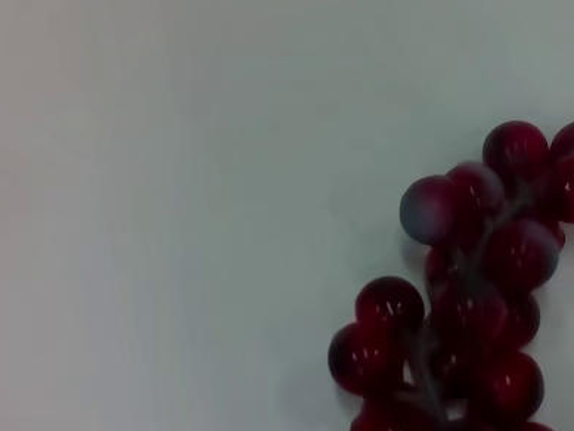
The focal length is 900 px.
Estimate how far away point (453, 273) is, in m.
0.206
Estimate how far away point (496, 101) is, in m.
0.247
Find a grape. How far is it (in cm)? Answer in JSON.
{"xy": [365, 360], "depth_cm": 19.9}
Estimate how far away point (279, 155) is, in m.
0.243
